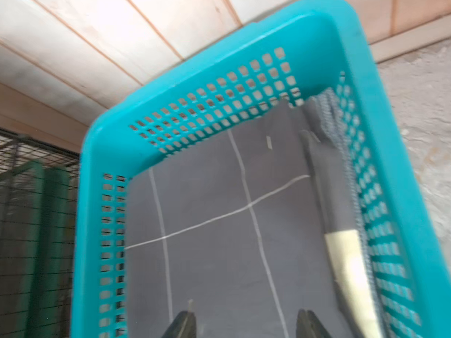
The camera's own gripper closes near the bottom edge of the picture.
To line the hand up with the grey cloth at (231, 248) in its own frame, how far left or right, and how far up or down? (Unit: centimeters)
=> Left 1.8 centimeters, down 4.1 centimeters
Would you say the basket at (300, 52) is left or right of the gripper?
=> Right
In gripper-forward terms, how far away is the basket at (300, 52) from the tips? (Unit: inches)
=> 5.3 inches
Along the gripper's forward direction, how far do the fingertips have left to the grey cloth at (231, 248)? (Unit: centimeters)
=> 9.0 centimeters
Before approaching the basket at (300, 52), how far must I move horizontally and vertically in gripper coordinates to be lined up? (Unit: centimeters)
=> Right 3.2 centimeters, up 8.8 centimeters
